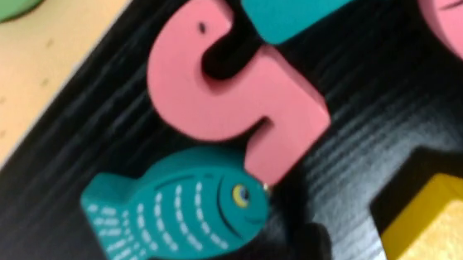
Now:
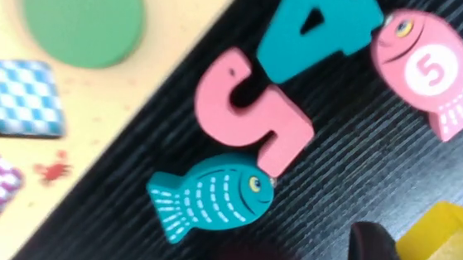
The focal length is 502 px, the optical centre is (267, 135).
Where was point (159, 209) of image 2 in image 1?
[99, 232]
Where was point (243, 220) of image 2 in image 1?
[225, 247]
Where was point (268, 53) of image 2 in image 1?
out of view
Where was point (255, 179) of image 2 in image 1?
[241, 188]
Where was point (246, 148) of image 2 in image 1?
[227, 143]
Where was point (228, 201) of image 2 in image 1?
[201, 220]
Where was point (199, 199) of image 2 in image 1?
[158, 217]
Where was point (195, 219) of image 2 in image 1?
[154, 246]
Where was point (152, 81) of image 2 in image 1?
[82, 41]
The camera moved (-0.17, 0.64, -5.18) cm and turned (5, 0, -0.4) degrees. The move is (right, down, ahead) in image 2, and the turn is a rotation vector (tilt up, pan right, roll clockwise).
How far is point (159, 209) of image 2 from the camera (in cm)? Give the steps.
In image 1: (99, 232)
Lens distortion: small
With the camera's turn undone = (99, 232) rotated by (-5, 0, 0.4) degrees = (95, 277)
Disparity in y = 277 - 209 = 68 px
Pixels from centre = 277 - 135 = 142 px
Depth = (focal length · move down - pixels from centre · move ahead) / disparity = (502 · 0.64 - 142 · (-5.18)) / 68 = (321.28 - (-735.56)) / 68 = 1056.84 / 68 = 15.5 cm
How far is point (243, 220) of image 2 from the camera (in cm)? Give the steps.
In image 1: (225, 247)
Lens distortion: small
With the camera's turn undone = (225, 247) rotated by (-5, 0, 0.4) degrees = (223, 294)
Disparity in y = 294 - 220 = 74 px
Pixels from centre = 294 - 135 = 159 px
Depth = (focal length · move down - pixels from centre · move ahead) / disparity = (502 · 0.64 - 159 · (-5.18)) / 74 = (321.28 - (-823.62)) / 74 = 1144.9 / 74 = 15.5 cm
